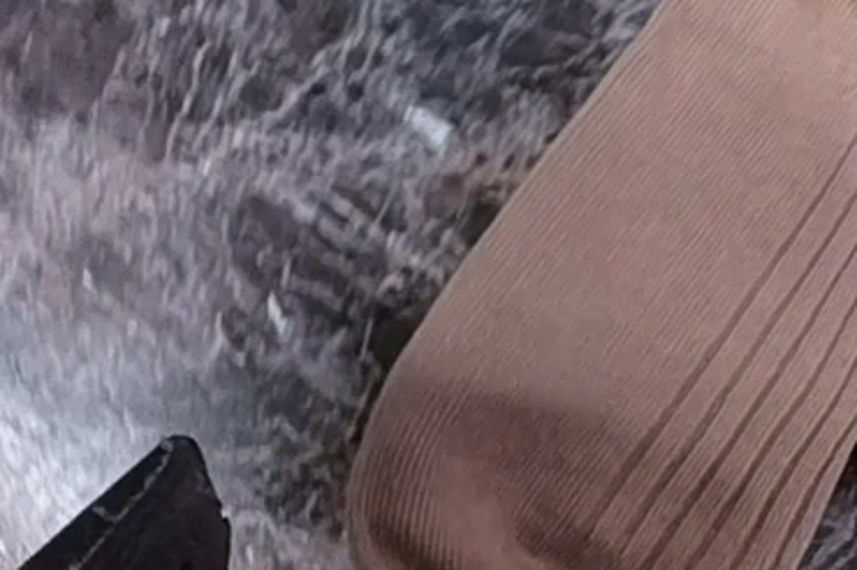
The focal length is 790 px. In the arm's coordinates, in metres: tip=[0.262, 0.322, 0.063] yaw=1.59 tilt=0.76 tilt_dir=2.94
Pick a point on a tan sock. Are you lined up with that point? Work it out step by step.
Tan sock: at (619, 418)
Going straight down, the gripper lands at: (492, 446)
Error right in the image ≈ 0.022 m
Error up in the image ≈ 0.004 m
Image right, in the arm's axes = (cos(yaw), sin(yaw)) = (cos(1.59), sin(1.59)) = (-0.019, 1.000)
Image up, in the arm's axes = (-sin(yaw), cos(yaw)) = (-1.000, -0.019)
Move = error right × image right + error up × image up = 0.022 × (-0.019, 1.000) + 0.004 × (-1.000, -0.019) = (-0.004, 0.022) m
New position = tip + move = (0.262, 0.322) + (-0.004, 0.022) = (0.258, 0.344) m
Length of the move = √((-0.004)² + 0.022²) = 0.022 m
Lined up (within 0.02 m)? 0.022 ≥ 0.02, so no
